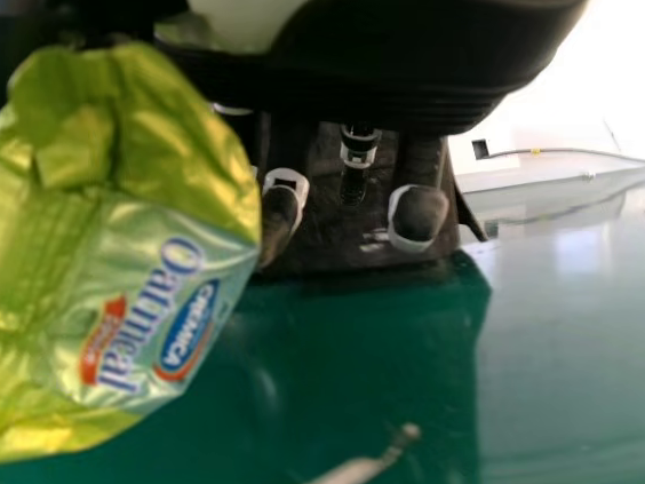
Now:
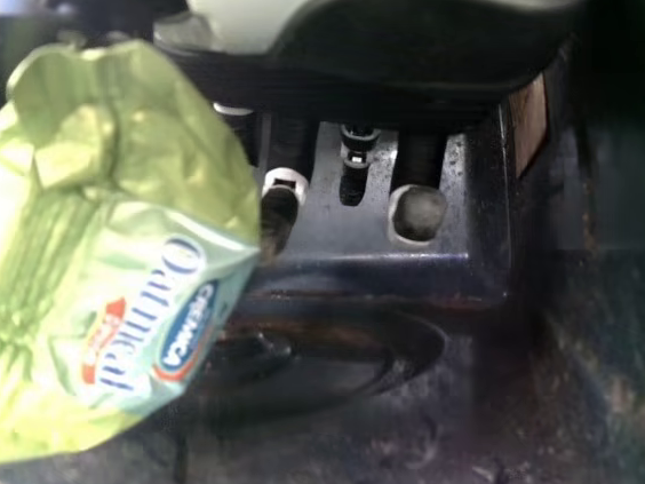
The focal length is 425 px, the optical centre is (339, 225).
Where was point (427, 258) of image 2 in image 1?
hidden
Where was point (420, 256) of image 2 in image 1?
hidden
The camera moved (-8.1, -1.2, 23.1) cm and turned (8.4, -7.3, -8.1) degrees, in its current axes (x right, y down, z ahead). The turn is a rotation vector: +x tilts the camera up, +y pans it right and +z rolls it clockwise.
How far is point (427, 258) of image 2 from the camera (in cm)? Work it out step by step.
Same point in image 1: hidden, so can't triangulate
Depth ≈ 28.4 cm
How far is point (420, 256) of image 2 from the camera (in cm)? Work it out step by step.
Same point in image 1: hidden, so can't triangulate
Depth ≈ 28.6 cm
